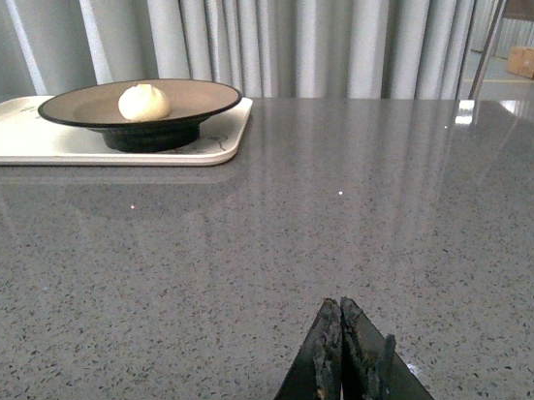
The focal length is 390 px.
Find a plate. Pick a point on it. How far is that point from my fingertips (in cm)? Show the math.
Where the fingertips would meet: pixel (328, 308), depth ≈ 10.0 cm
Plate: pixel (87, 107), depth ≈ 46.8 cm
Ahead = object depth − fingertip depth = 46.8 − 10.0 = 36.8 cm
Right of the fingertips ≈ -26.5 cm
Down from the fingertips ≈ -16.1 cm
Straight-line distance = √(ahead² + right² + down²) = √(36.8² + (-26.5)² + (-16.1)²) = 48.1 cm
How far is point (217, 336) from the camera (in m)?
0.207
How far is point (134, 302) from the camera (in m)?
0.230
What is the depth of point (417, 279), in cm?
25.2
